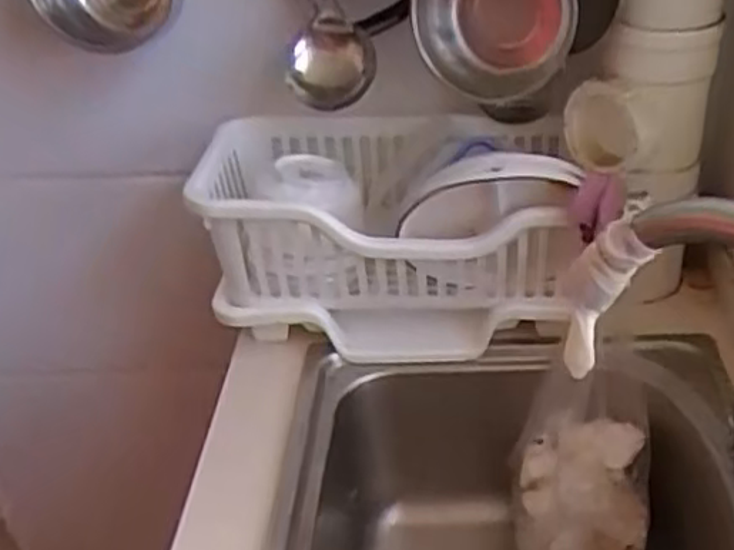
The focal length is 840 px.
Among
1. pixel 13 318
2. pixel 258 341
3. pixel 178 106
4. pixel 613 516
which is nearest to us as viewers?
pixel 613 516

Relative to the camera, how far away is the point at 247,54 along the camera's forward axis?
101.2cm

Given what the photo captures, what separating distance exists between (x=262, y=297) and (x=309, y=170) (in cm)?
14.5

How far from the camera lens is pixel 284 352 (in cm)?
94.2

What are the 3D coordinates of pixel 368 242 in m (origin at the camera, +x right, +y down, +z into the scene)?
(0.004, -0.029, 0.825)

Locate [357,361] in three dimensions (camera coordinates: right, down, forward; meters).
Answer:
(-0.009, 0.093, 0.906)

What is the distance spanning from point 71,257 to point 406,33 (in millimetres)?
606

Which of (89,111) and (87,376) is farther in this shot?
(87,376)

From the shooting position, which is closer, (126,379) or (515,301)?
(515,301)

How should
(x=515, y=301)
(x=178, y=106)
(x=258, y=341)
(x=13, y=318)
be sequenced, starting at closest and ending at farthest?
1. (x=515, y=301)
2. (x=258, y=341)
3. (x=178, y=106)
4. (x=13, y=318)

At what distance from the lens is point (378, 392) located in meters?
0.896

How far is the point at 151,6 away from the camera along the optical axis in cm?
103.3

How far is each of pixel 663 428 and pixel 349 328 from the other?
0.347m

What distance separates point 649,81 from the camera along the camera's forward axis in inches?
32.12

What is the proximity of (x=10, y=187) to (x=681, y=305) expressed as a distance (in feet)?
2.841

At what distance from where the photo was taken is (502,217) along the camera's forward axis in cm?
80.5

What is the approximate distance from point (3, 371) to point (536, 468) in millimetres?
827

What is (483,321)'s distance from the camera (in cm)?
89.3

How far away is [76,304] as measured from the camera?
126.8 cm

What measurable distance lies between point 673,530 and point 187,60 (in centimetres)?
78.3

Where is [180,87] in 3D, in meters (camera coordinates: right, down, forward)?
(-0.222, -0.226, 1.112)

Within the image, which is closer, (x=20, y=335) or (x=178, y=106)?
(x=178, y=106)

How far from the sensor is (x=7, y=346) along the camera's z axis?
1.290 m
